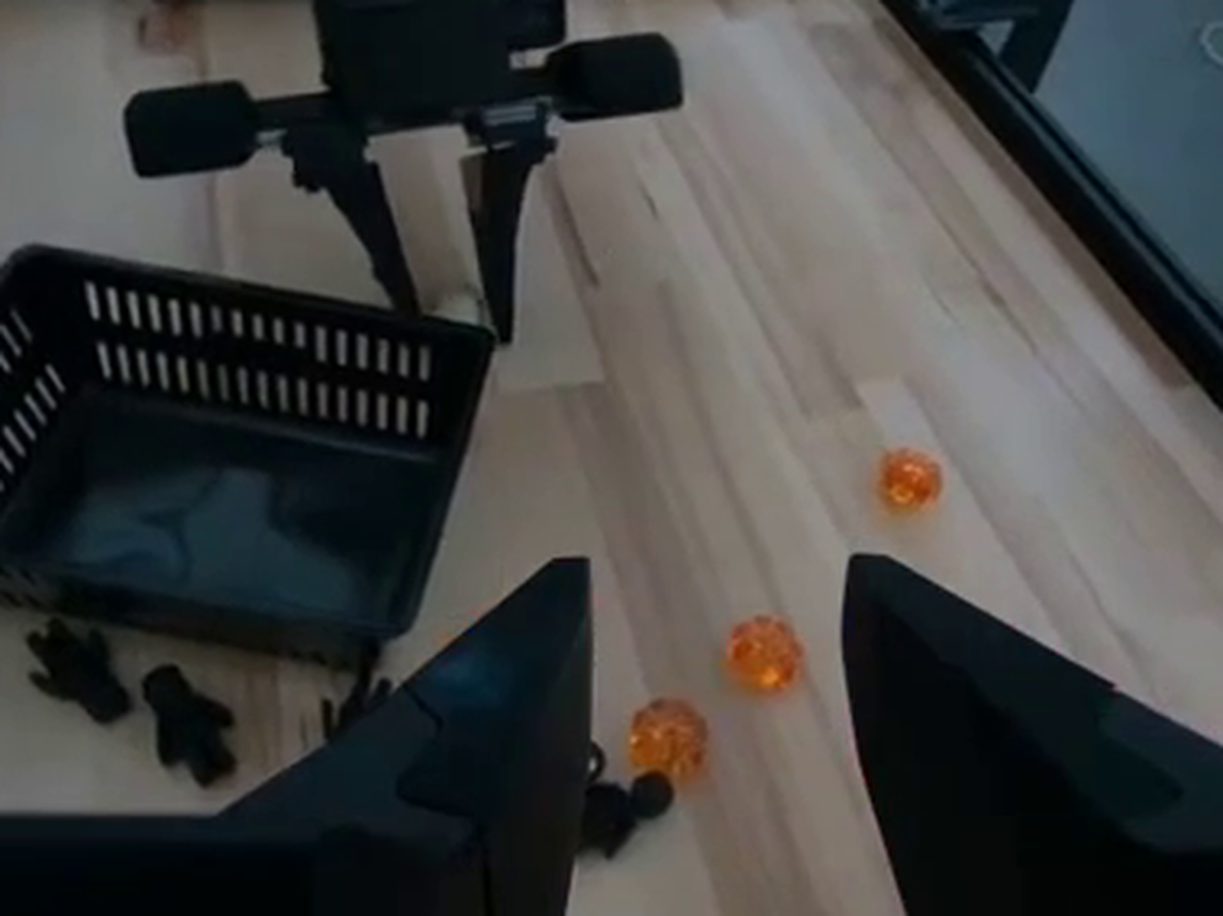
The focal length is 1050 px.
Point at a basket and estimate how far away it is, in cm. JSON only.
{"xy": [162, 453], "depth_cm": 34.8}
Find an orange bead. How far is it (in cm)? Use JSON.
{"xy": [672, 733], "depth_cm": 30.4}
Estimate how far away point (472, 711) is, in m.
0.071
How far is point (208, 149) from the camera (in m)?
0.336
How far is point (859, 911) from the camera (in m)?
0.285
